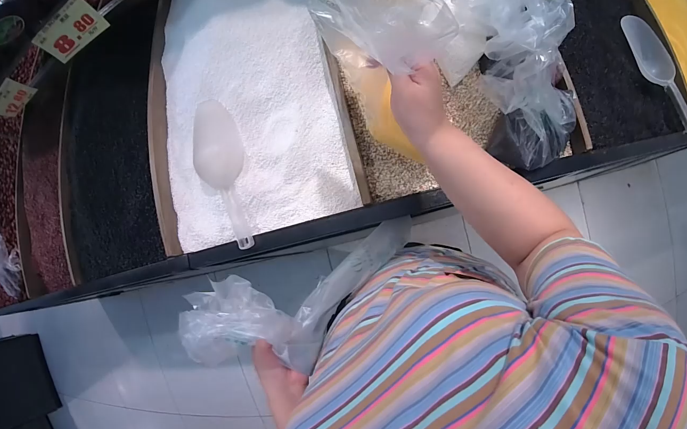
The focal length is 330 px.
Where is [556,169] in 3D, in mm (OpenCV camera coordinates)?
(366, -80, 479)

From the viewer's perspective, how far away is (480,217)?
0.347 m

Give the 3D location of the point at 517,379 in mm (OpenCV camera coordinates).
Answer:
(107, 106, 167)

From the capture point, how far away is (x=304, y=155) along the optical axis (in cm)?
56.4

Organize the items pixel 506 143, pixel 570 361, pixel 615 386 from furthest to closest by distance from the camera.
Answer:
pixel 506 143 > pixel 570 361 > pixel 615 386

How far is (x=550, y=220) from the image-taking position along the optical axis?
309mm

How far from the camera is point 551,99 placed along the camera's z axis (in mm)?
395

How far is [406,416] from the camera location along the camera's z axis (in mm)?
201

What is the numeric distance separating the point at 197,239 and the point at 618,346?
25.99 inches

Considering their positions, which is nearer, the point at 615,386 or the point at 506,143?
the point at 615,386

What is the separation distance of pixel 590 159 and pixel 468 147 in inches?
13.41

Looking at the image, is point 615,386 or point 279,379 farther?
point 279,379

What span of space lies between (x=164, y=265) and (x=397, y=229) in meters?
0.484

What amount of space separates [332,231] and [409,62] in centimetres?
31.8

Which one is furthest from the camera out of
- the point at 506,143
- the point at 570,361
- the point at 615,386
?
the point at 506,143

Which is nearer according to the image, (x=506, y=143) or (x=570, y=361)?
(x=570, y=361)

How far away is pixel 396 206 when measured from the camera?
0.540 m

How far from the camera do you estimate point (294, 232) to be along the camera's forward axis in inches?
21.84

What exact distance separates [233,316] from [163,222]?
38.5cm

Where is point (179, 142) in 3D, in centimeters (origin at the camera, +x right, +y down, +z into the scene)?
(-35.0, -14.9, 61.8)

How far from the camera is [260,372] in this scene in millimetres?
383

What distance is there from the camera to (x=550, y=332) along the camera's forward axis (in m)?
0.186

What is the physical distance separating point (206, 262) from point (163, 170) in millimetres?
210
